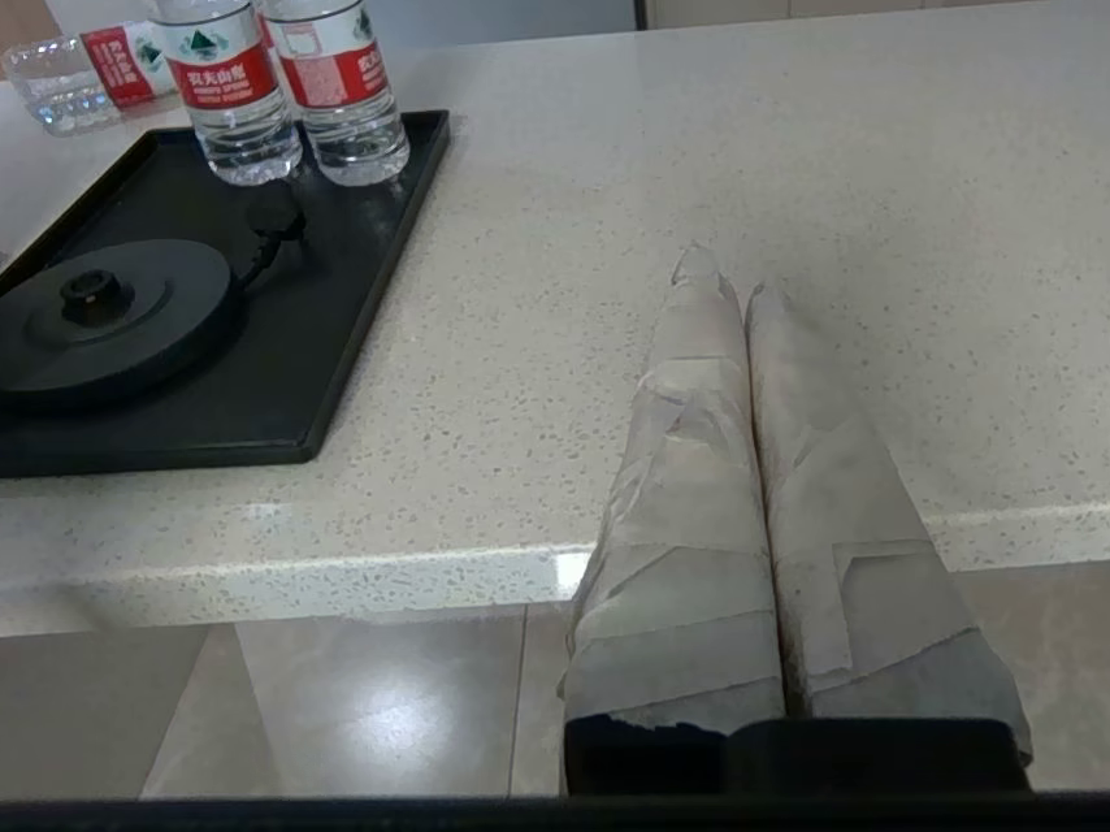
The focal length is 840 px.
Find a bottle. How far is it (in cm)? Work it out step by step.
Pixel: (309, 1)
Endpoints: (277, 53), (369, 19)
Size in the image = √((369 - 277)² + (53 - 19)²) = 98 px
Real size ≈ 6.2 cm
Depth = focal length · real size / size in the image = 840 · 6.2 / 98 = 53.1 cm
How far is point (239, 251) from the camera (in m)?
0.53
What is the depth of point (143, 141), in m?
0.64
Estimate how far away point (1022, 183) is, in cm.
53.9
